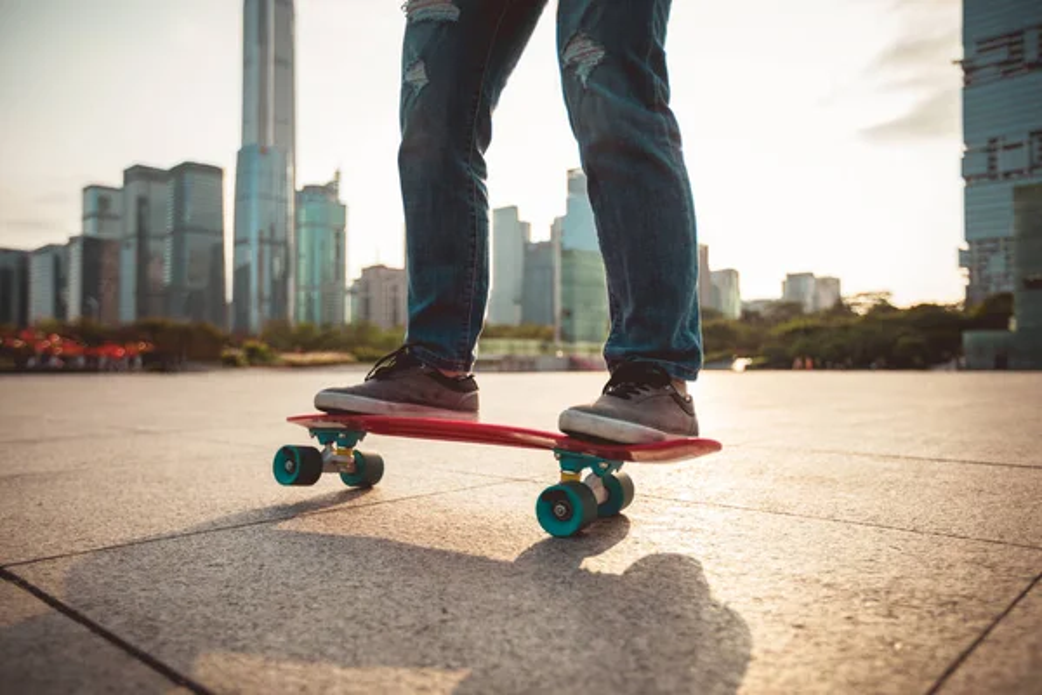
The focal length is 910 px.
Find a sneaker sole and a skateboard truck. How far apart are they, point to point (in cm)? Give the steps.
Sneaker sole: pixel (388, 407), depth ≈ 118.5 cm
Skateboard truck: pixel (582, 494), depth ≈ 99.4 cm
Difference in the image plane ≈ 25.3 cm
Depth difference = 118.5 − 99.4 = 19.1 cm
Distance = √(difference in the image plane² + depth difference²) = √(25.3² + 19.1²) = 31.7 cm
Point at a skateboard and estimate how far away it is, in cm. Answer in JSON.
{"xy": [551, 501], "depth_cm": 99.9}
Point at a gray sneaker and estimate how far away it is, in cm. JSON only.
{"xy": [405, 391], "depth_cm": 121.2}
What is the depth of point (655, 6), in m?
1.108
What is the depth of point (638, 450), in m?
0.975
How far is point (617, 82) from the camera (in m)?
1.094
